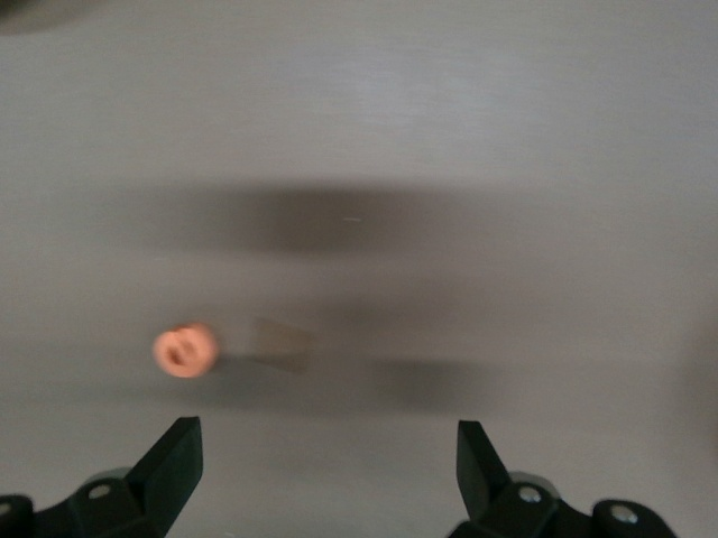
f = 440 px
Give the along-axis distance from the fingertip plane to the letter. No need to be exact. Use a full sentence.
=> Counting only the direction the gripper points, the letter is ahead of the jaw tips by 46 mm.
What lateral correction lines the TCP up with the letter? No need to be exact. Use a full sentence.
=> The left/right displacement of the letter relative to the tool tip is 74 mm left.
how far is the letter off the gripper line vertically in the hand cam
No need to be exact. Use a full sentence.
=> The vertical component of the letter's offset from the gripper axis, in the wrist image, is 17 mm up.
